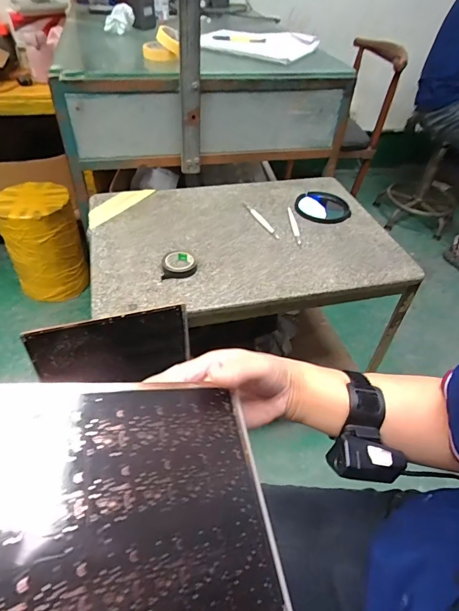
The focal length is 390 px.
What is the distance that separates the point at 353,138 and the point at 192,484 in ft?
5.918

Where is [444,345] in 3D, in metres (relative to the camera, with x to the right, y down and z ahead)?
(0.731, 0.135, 1.334)

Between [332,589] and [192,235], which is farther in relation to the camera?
[192,235]

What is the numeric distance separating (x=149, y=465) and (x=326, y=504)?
0.963 ft

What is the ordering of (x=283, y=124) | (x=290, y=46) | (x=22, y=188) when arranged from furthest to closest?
1. (x=22, y=188)
2. (x=290, y=46)
3. (x=283, y=124)

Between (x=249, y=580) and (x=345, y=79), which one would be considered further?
(x=345, y=79)

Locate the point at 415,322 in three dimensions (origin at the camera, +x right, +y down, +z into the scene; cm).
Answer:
(66.0, 6.0, 138.9)

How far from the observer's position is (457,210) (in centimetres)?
200.8

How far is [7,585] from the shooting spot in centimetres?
20.1

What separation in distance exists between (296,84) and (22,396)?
0.869 metres

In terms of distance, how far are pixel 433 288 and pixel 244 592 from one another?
150.6 centimetres

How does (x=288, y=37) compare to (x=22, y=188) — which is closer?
(x=288, y=37)

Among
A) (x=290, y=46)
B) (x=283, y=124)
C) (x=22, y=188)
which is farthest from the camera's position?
(x=22, y=188)

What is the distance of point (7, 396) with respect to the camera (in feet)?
0.813

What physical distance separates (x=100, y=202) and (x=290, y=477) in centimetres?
79.8

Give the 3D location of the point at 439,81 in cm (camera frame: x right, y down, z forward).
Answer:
(81.9, -87.4, 152.6)

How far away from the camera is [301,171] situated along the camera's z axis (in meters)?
1.187

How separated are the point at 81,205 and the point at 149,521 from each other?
83.0 centimetres

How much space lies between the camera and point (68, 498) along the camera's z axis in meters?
0.234

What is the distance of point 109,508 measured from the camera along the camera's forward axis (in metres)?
0.241

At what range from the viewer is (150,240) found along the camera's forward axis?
775 mm

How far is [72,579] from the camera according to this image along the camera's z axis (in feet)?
0.704

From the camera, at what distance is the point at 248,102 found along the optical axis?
84.1 cm
